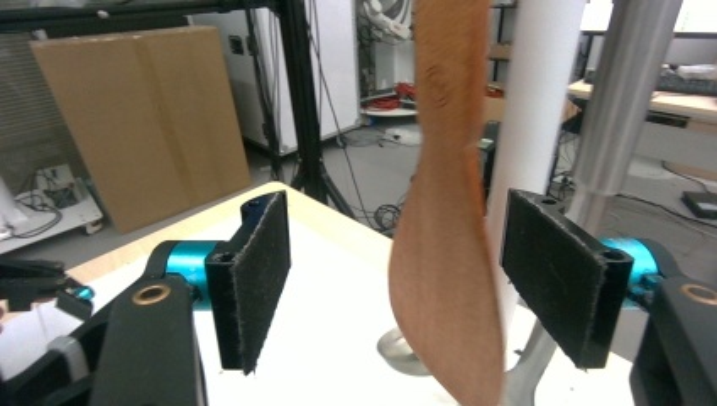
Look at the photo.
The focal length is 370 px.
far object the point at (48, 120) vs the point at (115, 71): The point at (48, 120)
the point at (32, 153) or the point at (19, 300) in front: The point at (19, 300)
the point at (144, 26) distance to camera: 1.8 m
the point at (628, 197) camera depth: 1.9 m
